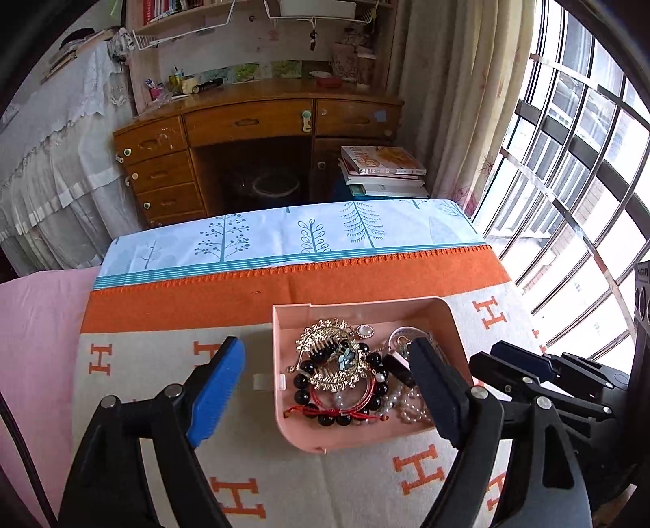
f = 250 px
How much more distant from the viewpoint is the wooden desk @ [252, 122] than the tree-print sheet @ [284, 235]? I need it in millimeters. 413 mm.
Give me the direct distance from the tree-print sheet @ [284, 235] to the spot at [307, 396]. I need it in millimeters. 223 mm.
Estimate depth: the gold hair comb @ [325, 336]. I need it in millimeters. 238 mm.
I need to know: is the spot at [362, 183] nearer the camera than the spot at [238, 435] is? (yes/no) No.
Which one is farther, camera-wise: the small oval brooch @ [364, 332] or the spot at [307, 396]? The small oval brooch @ [364, 332].
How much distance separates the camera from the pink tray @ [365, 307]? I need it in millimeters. 236 mm.
